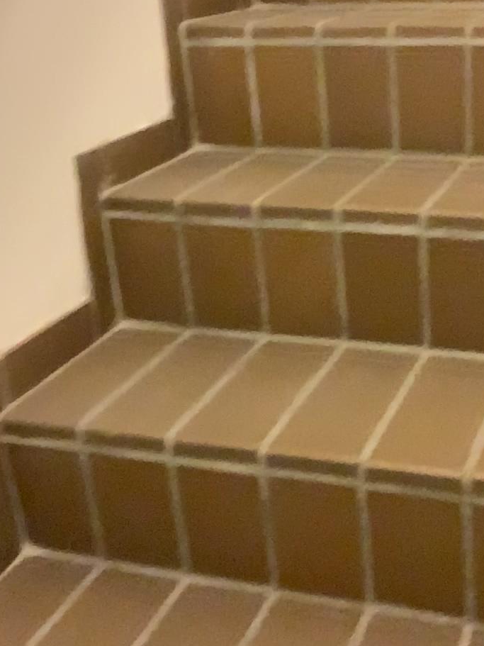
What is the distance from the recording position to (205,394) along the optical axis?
1295mm

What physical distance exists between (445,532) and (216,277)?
48 centimetres

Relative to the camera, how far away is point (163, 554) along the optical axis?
4.26ft

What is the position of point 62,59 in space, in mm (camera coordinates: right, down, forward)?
(-215, -315, 1362)

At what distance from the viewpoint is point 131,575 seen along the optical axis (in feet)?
4.25

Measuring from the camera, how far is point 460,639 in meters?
1.14

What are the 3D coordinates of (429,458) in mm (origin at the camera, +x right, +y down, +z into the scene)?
(187, 135, 1135)

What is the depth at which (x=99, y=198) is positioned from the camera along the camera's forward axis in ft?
4.72

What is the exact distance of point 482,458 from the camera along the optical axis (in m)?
1.12

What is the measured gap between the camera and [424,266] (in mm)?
1357

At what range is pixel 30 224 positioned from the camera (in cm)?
133

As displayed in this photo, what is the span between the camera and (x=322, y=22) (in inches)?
63.3

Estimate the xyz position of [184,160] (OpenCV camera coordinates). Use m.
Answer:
(-0.08, -0.23, 1.58)

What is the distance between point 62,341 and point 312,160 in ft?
1.37
